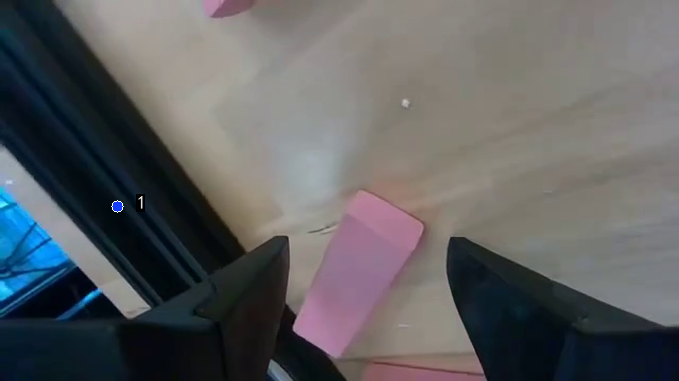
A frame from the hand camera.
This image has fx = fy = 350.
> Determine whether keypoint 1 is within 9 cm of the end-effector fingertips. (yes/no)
No.
